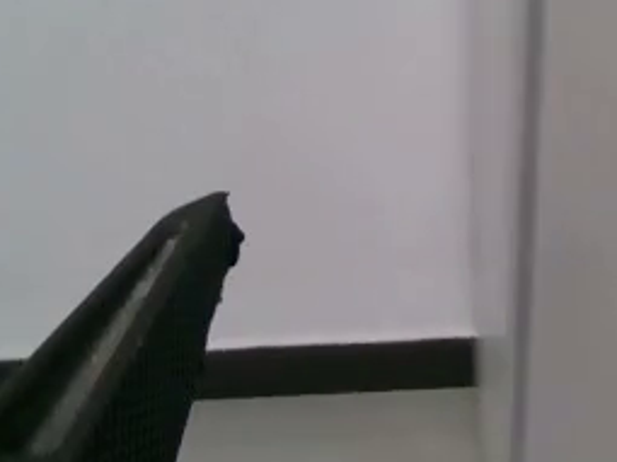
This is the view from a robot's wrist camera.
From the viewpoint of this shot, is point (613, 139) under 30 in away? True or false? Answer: true
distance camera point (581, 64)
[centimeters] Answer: Its depth is about 33.5 cm.
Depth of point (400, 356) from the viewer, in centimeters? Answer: I'd say 74.3 cm.
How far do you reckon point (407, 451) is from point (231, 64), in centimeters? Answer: Just about 36.2 cm.
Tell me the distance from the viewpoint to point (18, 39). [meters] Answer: Estimated at 0.620 m.
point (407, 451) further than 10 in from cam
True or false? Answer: true
